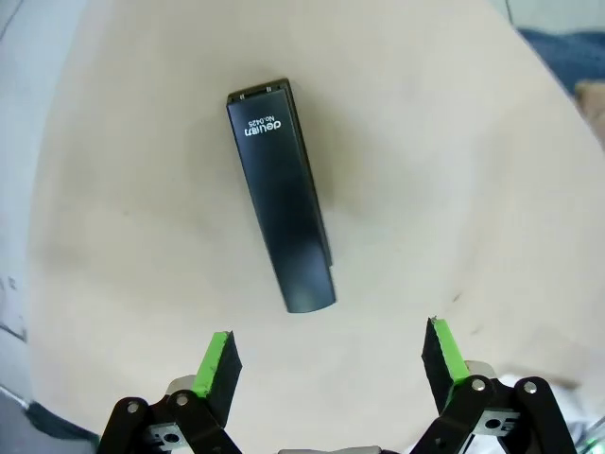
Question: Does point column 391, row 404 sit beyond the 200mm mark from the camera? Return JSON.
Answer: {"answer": true}

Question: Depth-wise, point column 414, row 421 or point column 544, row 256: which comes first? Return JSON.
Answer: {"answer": "point column 544, row 256"}

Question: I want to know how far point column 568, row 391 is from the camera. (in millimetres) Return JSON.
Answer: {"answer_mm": 404}

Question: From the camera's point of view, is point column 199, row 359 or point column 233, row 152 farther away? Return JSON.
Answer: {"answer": "point column 199, row 359"}

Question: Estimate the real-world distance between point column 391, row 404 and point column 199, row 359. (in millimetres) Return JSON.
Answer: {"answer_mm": 206}

